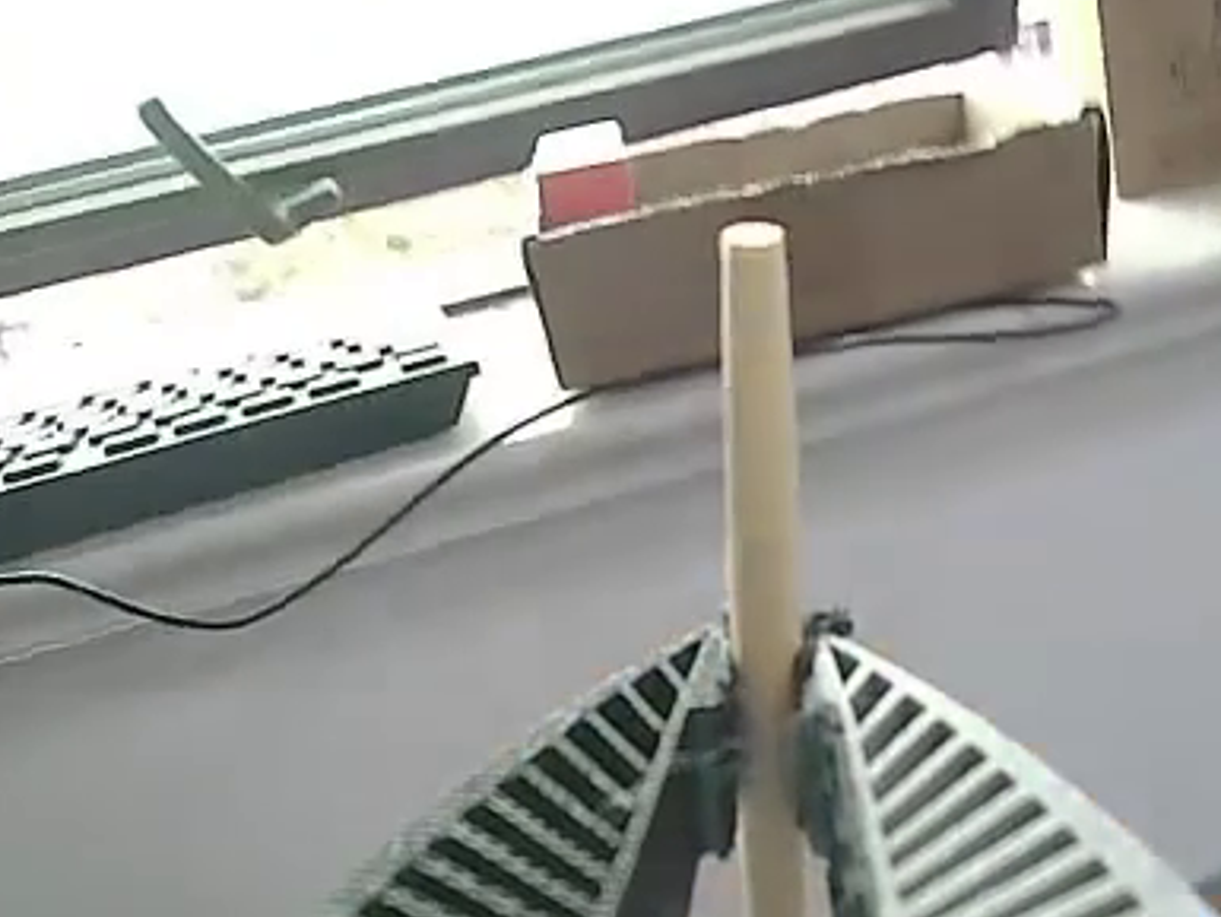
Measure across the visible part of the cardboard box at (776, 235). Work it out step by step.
True size ~ 17.6 cm
Endpoints: (534, 289), (1104, 164)
Size in pixels = sqrt((1104 - 534)**2 + (289 - 164)**2) = 584 px
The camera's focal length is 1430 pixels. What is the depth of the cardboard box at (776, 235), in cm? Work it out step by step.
Distance = focal length * true size / size in pixels = 1430 * 17.6 / 584 = 43.1 cm
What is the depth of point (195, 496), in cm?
41.5
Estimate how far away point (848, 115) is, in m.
0.525
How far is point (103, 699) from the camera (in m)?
0.448
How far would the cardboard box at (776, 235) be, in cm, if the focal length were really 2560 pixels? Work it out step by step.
Distance = focal length * true size / size in pixels = 2560 * 17.6 / 584 = 77.2 cm
